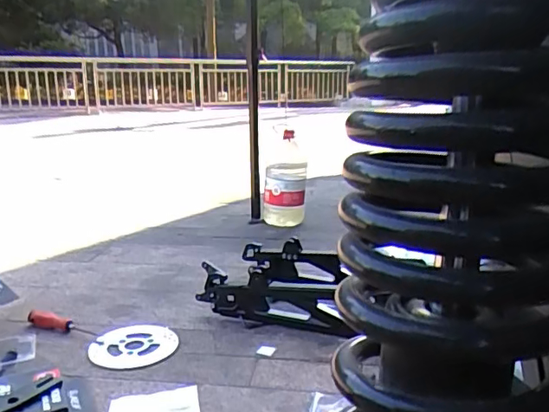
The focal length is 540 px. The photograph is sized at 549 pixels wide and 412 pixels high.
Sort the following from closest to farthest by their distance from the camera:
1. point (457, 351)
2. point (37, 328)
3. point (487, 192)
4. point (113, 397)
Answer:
point (487, 192)
point (457, 351)
point (113, 397)
point (37, 328)

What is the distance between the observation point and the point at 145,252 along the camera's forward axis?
162.2cm

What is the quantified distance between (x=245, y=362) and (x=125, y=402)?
0.238m

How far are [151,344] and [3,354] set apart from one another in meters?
0.264

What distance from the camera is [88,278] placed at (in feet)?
4.614

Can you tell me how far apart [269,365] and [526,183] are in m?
0.963

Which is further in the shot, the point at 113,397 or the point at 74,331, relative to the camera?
the point at 74,331

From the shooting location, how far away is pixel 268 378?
95.8 centimetres

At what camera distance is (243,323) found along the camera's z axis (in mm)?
1154

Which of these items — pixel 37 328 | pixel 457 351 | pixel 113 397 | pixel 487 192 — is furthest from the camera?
pixel 37 328

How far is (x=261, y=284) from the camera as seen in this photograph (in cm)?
113.4

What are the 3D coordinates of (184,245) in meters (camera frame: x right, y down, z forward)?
(-0.284, 0.125, 1.693)

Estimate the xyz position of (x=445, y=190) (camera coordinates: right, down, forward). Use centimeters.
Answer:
(3.0, -0.3, 9.5)

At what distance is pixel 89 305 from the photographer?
1245 mm

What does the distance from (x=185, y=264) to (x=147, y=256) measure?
0.457ft

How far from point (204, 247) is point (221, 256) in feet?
0.346

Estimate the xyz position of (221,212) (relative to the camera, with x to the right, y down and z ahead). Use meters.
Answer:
(-0.206, 0.025, 2.069)

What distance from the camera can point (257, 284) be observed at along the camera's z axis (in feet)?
3.722

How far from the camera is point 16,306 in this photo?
3.861 feet

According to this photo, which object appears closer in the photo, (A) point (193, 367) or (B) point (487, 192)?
(B) point (487, 192)

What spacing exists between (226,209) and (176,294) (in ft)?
2.734

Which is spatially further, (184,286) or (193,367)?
(184,286)

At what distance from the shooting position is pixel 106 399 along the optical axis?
34.69 inches
